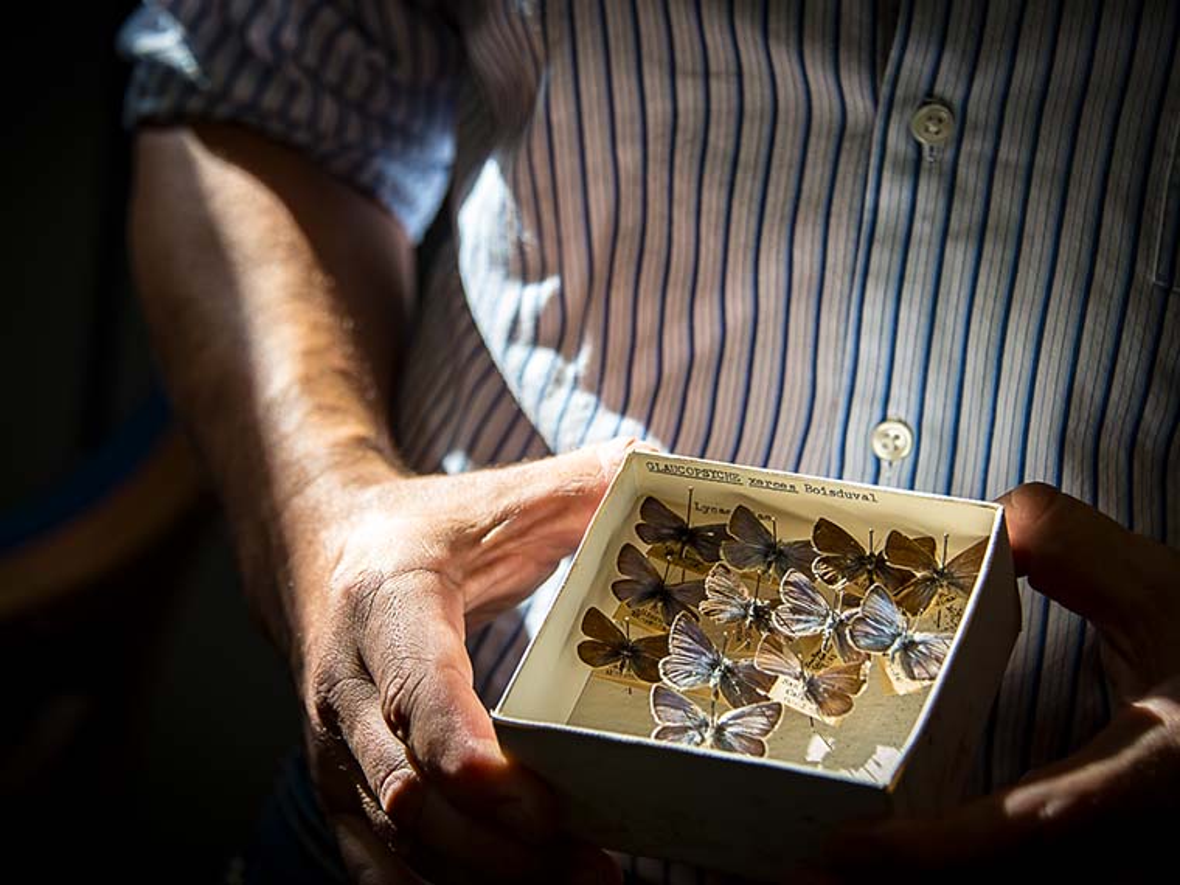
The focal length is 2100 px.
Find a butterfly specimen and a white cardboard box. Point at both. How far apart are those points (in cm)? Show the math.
Butterfly specimen: at (713, 725), depth: about 48.2 cm
White cardboard box: at (801, 755), depth: about 48.5 cm
Offset in the image plane: about 2.2 cm
Depth offset = 48.5 - 48.2 = 0.3 cm
Straight-line distance = sqrt(offset in the image plane^2 + depth offset^2) = sqrt(2.2^2 + 0.3^2) = 2.2 cm
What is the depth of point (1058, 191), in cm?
55.8
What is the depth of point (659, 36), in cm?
61.0
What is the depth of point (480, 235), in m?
0.667
